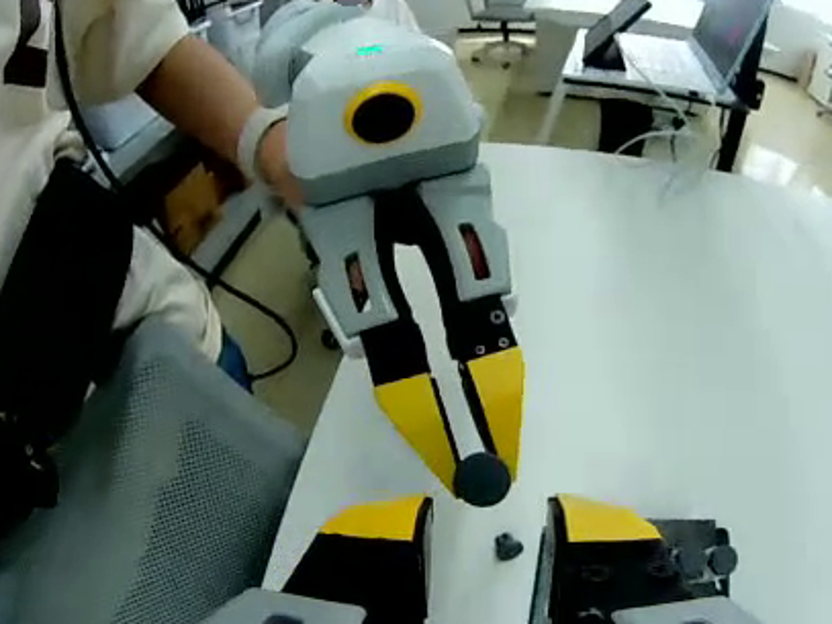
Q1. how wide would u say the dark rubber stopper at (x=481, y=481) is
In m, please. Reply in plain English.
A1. The physical width of the dark rubber stopper at (x=481, y=481) comes out to 0.018 m.

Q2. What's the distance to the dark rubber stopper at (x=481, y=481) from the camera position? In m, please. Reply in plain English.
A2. The depth of the dark rubber stopper at (x=481, y=481) is 0.133 m.

